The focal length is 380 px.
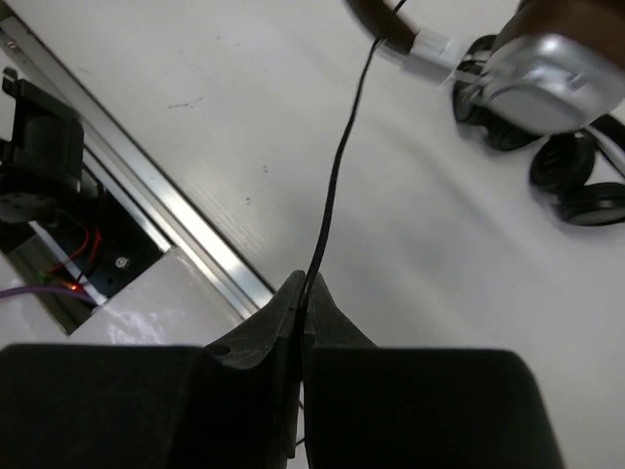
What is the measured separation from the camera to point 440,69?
221 millimetres

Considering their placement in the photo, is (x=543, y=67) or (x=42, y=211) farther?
(x=42, y=211)

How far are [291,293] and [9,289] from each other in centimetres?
37.6

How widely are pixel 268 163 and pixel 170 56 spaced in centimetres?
18.4

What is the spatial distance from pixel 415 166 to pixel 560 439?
1.061 feet

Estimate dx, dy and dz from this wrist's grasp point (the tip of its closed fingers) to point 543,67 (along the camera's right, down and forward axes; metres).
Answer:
(0.129, -0.110, 0.061)

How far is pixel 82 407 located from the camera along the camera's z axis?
30 millimetres

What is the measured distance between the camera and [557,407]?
1.287 ft

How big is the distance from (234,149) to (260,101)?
0.070 metres

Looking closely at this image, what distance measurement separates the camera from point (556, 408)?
15.43 inches

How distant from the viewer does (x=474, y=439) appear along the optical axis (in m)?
0.029

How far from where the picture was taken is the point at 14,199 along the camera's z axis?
275mm

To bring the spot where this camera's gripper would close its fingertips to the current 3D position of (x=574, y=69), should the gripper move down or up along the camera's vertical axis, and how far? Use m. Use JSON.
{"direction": "up", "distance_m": 0.107}

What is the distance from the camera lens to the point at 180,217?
0.405 meters

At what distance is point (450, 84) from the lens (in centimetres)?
49.4

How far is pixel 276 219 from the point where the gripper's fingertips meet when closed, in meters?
0.272

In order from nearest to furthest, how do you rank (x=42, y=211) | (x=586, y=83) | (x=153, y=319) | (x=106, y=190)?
(x=586, y=83) < (x=42, y=211) < (x=153, y=319) < (x=106, y=190)

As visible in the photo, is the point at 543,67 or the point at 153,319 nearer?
the point at 543,67

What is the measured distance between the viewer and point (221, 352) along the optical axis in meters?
0.072

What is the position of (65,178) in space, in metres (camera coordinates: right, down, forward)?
(-0.191, -0.040, 0.283)

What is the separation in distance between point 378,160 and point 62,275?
1.162ft

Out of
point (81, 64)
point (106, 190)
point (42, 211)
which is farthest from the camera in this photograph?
point (81, 64)

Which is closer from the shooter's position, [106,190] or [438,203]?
[106,190]

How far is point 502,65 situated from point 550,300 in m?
0.306

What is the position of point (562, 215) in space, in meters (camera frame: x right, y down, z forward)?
(0.283, -0.019, 0.444)

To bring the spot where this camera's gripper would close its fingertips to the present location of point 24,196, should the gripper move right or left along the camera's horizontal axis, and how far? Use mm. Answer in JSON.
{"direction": "left", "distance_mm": 208}

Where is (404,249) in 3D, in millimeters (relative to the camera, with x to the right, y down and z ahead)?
(92, 20, 423)
